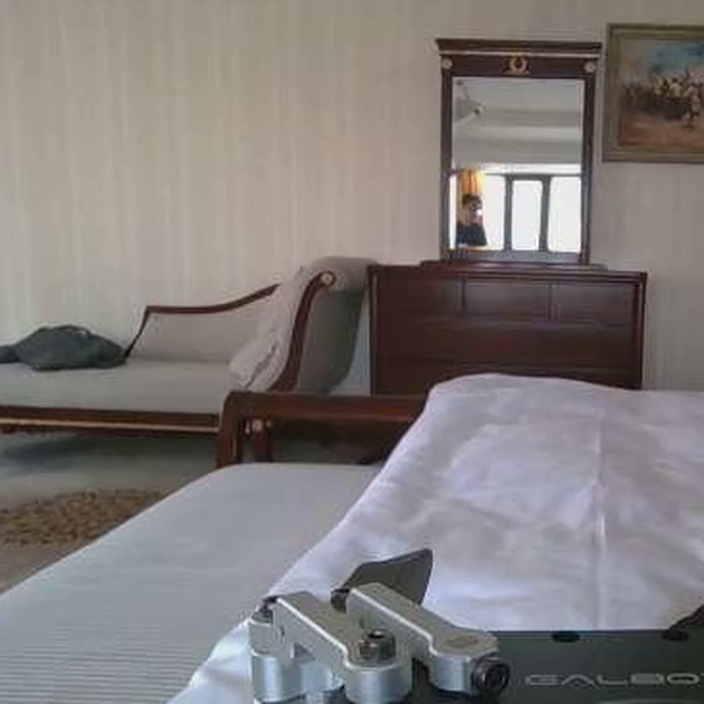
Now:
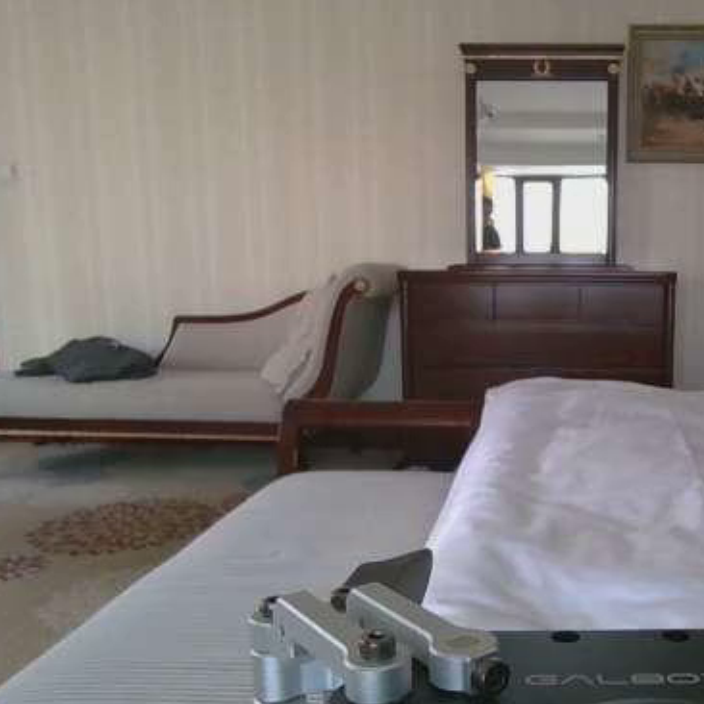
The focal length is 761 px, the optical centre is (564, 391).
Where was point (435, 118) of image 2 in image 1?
[411, 113]
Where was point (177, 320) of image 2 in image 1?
[149, 310]
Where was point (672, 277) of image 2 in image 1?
[642, 278]
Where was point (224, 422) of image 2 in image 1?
[187, 413]
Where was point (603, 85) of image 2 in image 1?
[579, 84]
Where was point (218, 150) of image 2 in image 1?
[192, 141]
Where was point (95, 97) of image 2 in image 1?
[69, 84]
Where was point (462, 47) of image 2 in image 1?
[438, 42]
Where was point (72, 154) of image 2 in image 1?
[45, 142]
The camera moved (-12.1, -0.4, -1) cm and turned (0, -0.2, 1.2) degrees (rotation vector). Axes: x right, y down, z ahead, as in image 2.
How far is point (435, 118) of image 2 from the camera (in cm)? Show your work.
Match in image 1: (411, 113)
Lens distortion: small
Corrected for the turn = (411, 113) rotated by (0, 0.2, -1.2) degrees = (408, 116)
Disparity in x = 408 - 435 = -27 px
Pixels from centre = 408 - 564 = -156 px
Depth = (focal length * move right - pixels from centre * move ahead) / disparity = (761 * (-12.1) - (-156) * (-1)) / (-27) = (-9208.1 - 156) / (-27) = -9364.1 / (-27) = 346.8 cm
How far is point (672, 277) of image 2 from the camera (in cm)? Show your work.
Match in image 1: (642, 278)
Lens distortion: small
Corrected for the turn = (642, 278) rotated by (0, 0.2, -1.2) degrees = (642, 276)
Disparity in x = 642 - 672 = -30 px
Pixels from centre = 642 - 564 = 78 px
Depth = (focal length * move right - pixels from centre * move ahead) / disparity = (761 * (-12.1) - 78 * (-1)) / (-30) = (-9208.1 - (-78)) / (-30) = -9130.1 / (-30) = 304.3 cm
